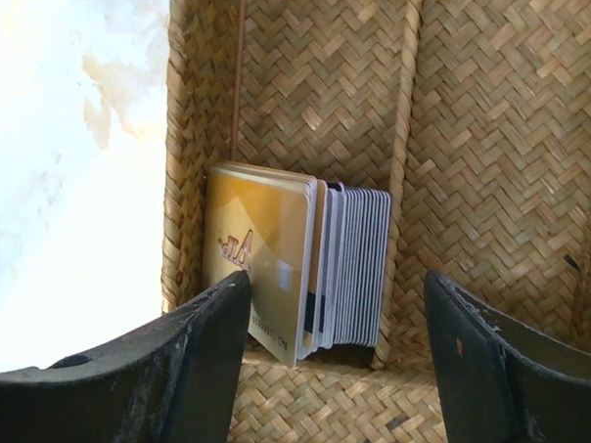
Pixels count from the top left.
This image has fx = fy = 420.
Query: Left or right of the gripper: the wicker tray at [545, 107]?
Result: right
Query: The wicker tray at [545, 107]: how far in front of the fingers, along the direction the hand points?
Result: 3.2 inches
